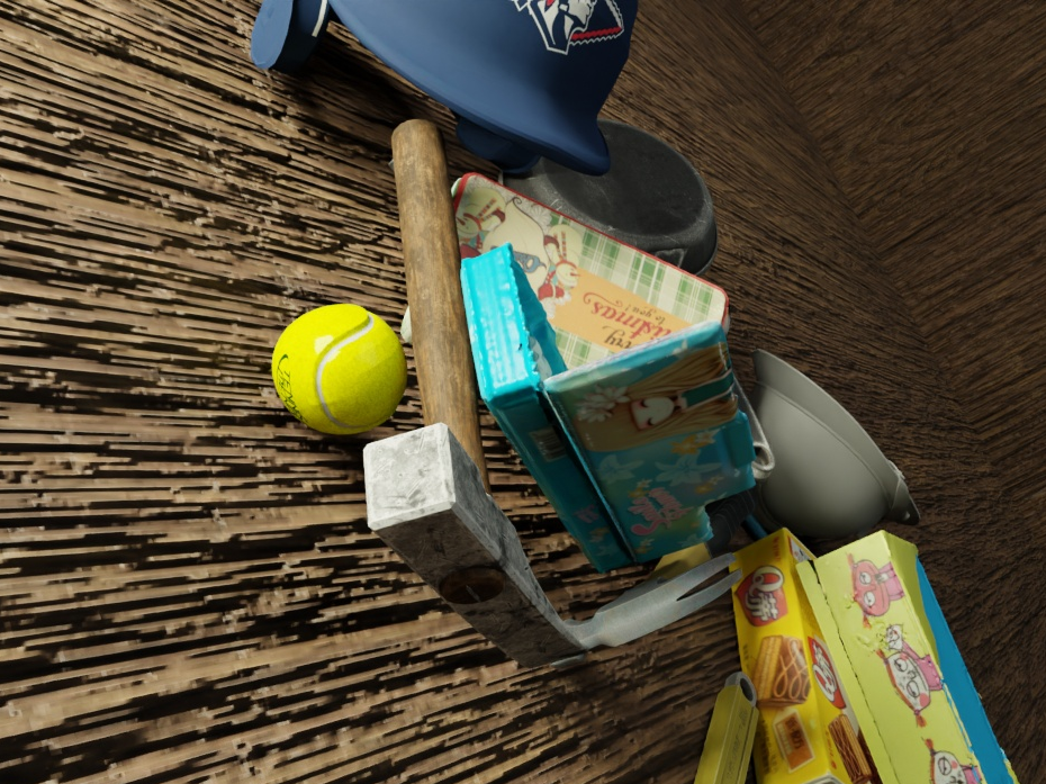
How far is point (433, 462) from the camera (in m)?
0.55
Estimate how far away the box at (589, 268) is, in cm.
67.8
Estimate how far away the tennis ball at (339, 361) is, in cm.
52.2
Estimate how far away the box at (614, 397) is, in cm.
58.4
